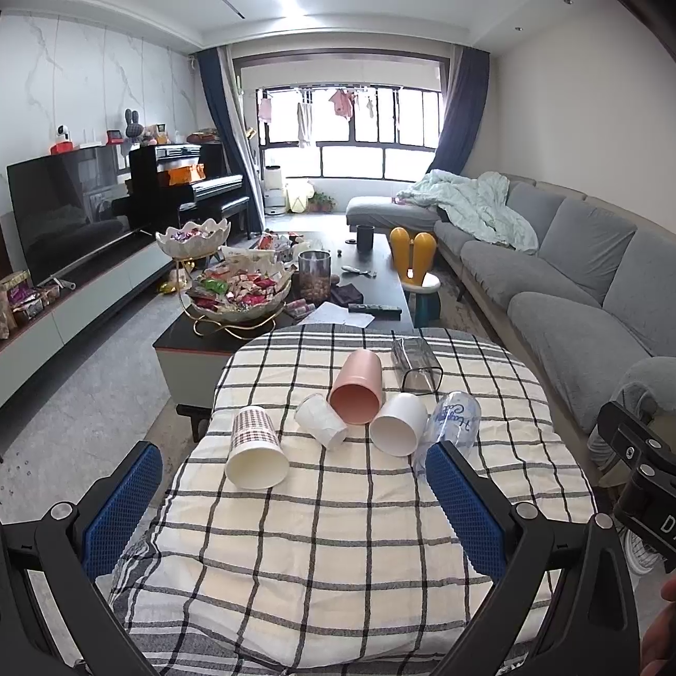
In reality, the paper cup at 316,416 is 44 millimetres wide.
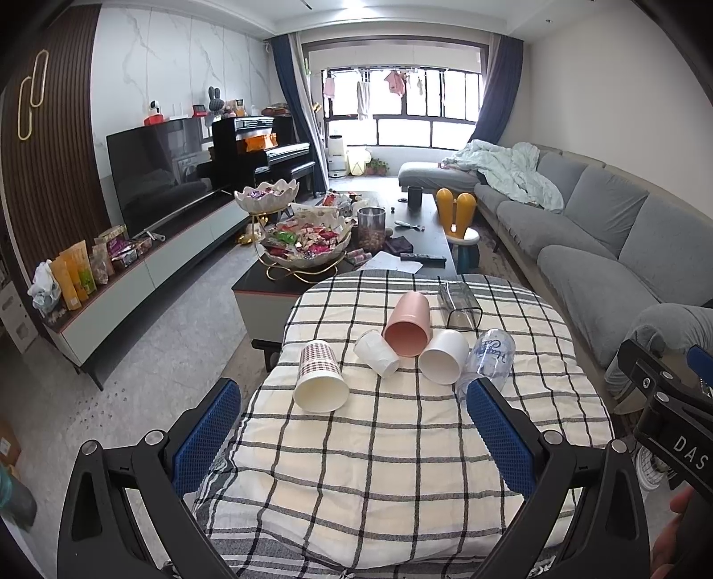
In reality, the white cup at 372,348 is 44 millimetres wide.
